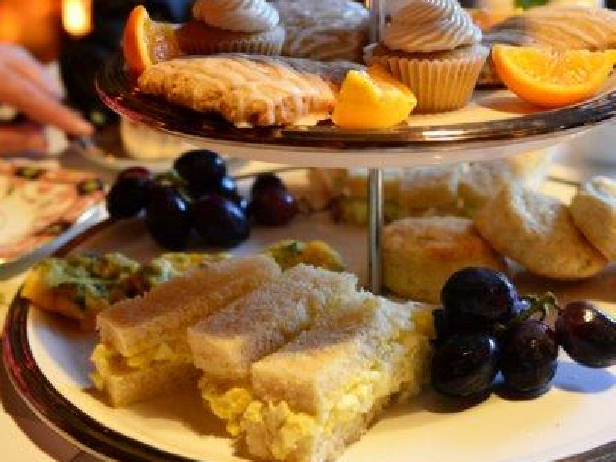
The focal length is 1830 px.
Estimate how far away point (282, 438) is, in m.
0.690
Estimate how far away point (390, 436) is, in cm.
72.2
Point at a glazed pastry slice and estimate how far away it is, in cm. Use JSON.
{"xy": [248, 87], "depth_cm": 70.6}
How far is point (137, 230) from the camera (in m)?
0.948
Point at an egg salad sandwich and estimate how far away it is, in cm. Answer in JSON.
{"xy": [334, 382], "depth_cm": 70.0}
